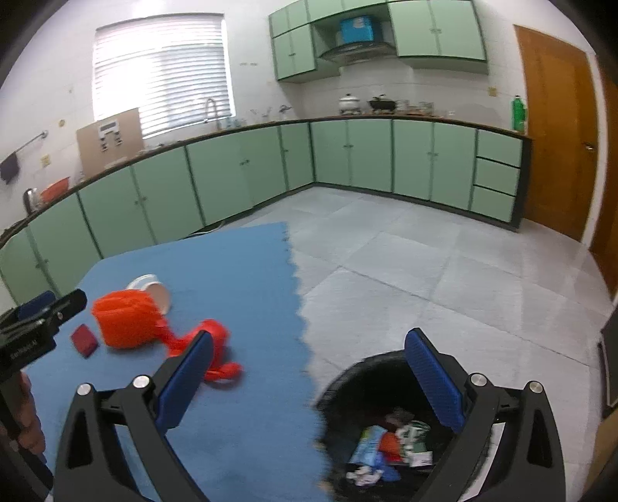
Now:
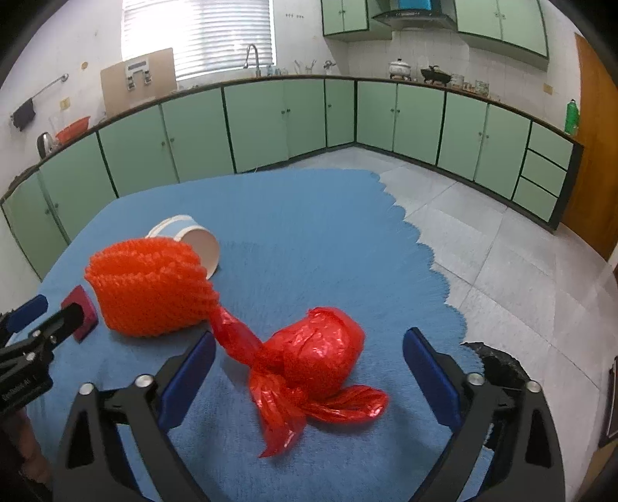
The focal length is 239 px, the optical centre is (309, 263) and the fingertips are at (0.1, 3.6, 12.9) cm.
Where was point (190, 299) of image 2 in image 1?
[151, 325]
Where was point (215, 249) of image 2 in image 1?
[167, 295]
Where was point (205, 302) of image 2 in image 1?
[160, 326]
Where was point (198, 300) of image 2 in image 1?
[156, 326]
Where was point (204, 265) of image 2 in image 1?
[159, 305]
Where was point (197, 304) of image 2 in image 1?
[155, 328]
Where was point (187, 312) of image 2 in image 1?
[151, 332]
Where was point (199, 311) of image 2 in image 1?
[157, 333]
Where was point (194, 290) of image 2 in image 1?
[152, 319]
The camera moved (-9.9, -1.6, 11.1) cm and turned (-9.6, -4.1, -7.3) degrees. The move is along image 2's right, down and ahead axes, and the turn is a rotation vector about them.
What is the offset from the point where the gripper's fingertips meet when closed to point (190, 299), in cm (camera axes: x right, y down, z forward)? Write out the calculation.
Same point in image 1: (151, 325)
Lens distortion: too large to triangulate
Depth by eye ≈ 13.6 cm
Right of the camera ≈ -7.5 cm
Down from the camera ≈ 2.2 cm
Offset = (right, down, depth) − fingertips = (-7.5, 2.2, 13.6) − (0.1, 3.6, 12.9) = (-7.6, -1.4, 0.7) cm
Between the fingers? no
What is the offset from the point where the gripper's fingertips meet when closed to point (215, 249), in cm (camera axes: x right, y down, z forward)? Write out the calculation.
Same point in image 1: (167, 295)
Lens distortion: too large to triangulate
Depth by eye ≈ 20.5 cm
Right of the camera ≈ -8.5 cm
Down from the camera ≈ -1.3 cm
Offset = (right, down, depth) − fingertips = (-8.5, -1.3, 20.5) − (0.1, 3.6, 12.9) = (-8.6, -4.9, 7.6) cm
Between the fingers? no
